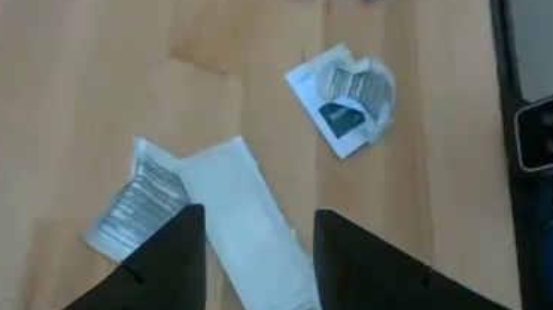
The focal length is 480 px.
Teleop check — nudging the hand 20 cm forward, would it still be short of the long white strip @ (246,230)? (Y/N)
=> N
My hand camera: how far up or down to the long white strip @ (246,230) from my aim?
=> 6.3 cm down
